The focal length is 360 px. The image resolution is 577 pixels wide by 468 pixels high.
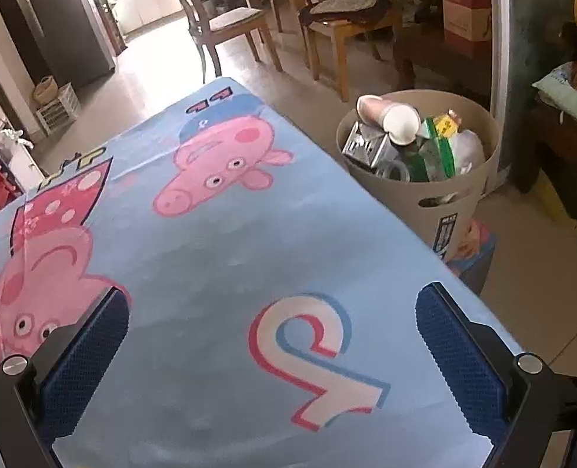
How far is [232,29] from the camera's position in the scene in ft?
6.439

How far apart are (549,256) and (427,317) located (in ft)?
3.676

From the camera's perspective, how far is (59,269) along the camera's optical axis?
364mm

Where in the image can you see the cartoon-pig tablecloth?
[196,256]

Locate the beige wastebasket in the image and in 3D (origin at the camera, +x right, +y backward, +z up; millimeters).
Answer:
[455,203], at (200, -400, 32)

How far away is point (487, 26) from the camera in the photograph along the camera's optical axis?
3.183 feet

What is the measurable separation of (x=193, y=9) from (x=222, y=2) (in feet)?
8.859

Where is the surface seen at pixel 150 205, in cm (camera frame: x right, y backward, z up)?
(-16.2, -40.2, 3.1)

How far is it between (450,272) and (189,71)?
300.6 cm

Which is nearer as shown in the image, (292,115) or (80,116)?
(292,115)

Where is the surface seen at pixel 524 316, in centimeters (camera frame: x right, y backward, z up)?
(65.4, -83.1, -24.9)

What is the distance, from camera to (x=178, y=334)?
284 mm

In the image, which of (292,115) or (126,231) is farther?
(292,115)

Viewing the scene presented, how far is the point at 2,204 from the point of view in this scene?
4.062 feet

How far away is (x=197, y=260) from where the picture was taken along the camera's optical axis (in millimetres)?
331

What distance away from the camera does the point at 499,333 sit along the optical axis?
0.221 meters

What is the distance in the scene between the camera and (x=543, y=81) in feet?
2.631

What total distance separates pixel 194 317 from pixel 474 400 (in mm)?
252

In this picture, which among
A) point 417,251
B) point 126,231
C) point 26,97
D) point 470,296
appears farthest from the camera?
point 26,97
